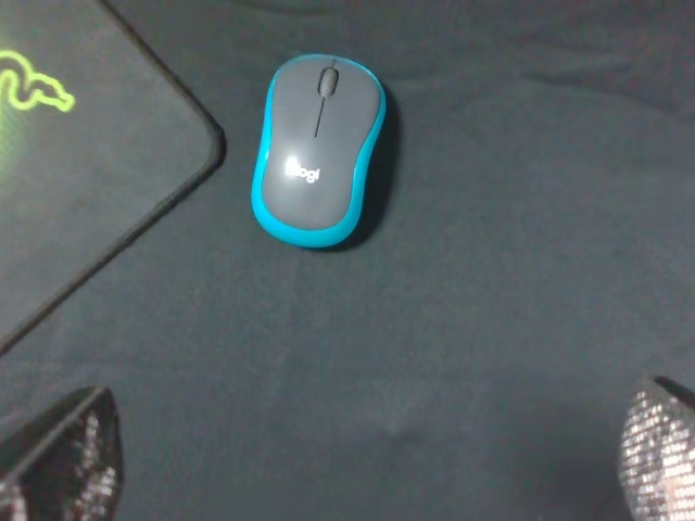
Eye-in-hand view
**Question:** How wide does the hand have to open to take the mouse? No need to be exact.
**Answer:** 5 cm

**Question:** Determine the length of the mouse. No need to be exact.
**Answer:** 10 cm

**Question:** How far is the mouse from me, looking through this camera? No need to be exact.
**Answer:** 31 cm

